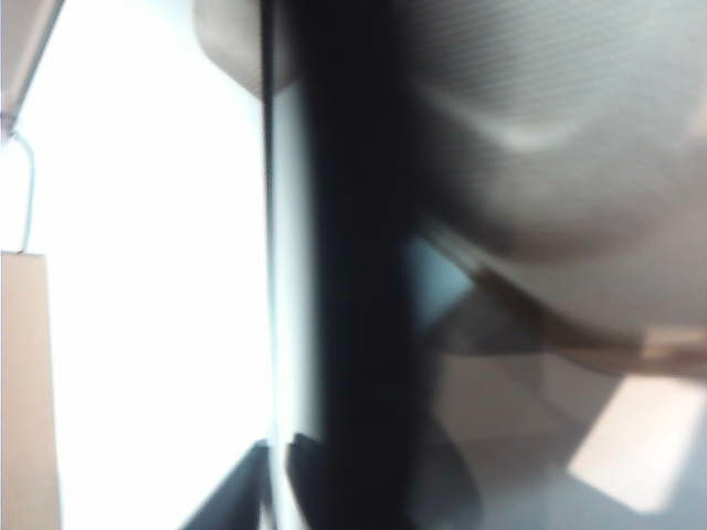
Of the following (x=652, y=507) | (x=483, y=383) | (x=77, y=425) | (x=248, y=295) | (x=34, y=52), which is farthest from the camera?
(x=34, y=52)

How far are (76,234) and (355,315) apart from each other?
293 millimetres

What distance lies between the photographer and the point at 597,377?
111mm

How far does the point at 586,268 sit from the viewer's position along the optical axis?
0.372ft

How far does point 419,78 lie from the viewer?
153 mm

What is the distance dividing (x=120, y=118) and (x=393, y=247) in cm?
25.9

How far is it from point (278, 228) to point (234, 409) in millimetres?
76

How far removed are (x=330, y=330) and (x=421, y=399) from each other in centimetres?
4.3

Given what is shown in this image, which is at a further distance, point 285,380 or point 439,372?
point 285,380

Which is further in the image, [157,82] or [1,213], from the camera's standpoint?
[1,213]

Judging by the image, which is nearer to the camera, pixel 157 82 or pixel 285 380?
pixel 285 380

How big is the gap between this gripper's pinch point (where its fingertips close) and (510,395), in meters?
0.055

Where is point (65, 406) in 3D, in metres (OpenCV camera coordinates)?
(-0.200, 0.098, 0.344)

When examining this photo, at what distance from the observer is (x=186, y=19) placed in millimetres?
280

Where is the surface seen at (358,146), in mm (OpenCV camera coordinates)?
(0, -40, 170)

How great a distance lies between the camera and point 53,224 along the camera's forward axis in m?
0.416

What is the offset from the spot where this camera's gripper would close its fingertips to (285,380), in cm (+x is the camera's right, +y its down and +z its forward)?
(-1.8, 0.6, 8.9)

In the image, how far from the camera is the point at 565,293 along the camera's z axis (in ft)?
0.382

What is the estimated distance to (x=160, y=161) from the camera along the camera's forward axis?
0.282m

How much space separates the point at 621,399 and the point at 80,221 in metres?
0.373

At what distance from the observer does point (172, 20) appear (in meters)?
0.292

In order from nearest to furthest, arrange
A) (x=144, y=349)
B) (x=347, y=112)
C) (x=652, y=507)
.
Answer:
(x=652, y=507) < (x=347, y=112) < (x=144, y=349)

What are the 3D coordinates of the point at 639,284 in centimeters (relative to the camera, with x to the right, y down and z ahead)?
(5.8, 0.4, 10.6)

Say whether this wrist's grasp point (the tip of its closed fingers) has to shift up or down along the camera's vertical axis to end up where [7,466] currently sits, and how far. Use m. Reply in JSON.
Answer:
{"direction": "down", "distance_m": 0.093}

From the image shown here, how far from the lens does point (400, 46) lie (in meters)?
0.159

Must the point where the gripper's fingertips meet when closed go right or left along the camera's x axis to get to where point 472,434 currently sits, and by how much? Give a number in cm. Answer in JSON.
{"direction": "right", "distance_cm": 3.8}

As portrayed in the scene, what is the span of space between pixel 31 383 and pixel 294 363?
0.275m
